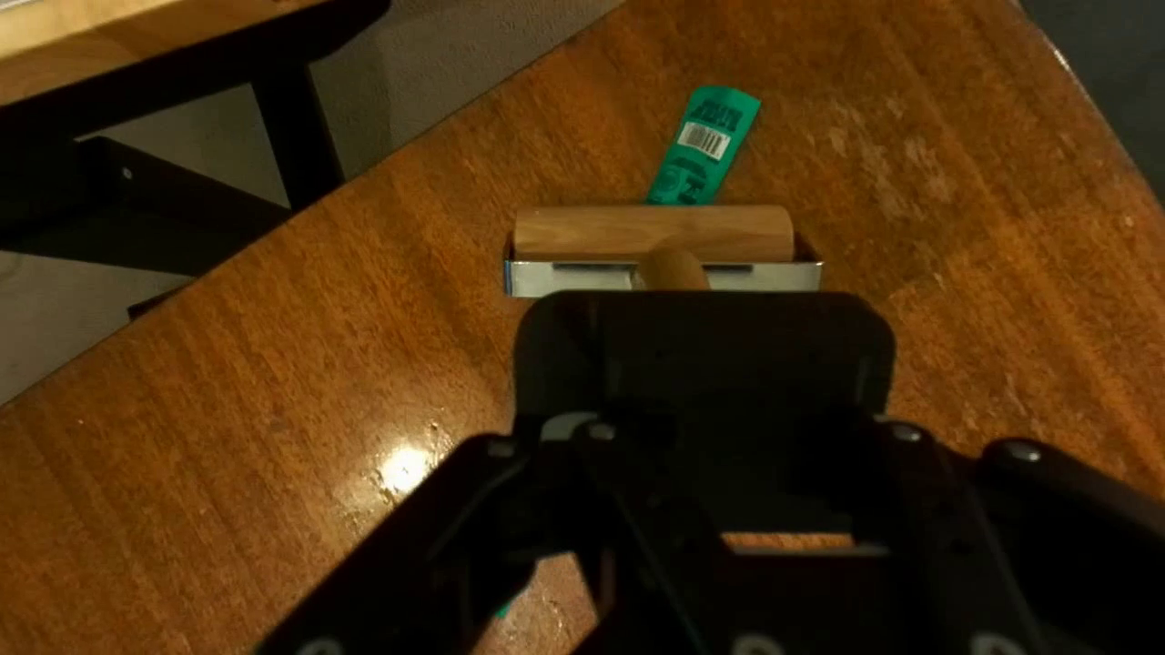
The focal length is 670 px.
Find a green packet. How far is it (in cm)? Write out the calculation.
Location: (722, 107)
Endpoints: (674, 138), (730, 163)
Span in pixels = sqrt((730 - 674)^2 + (163 - 138)^2) = 61 px
Physical span: about 2.7 cm
Depth = focal length * physical span / span in pixels = 670 * 2.7 / 61 = 29.7 cm
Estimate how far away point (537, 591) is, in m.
0.315
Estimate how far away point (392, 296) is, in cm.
31.6
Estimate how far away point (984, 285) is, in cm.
31.1
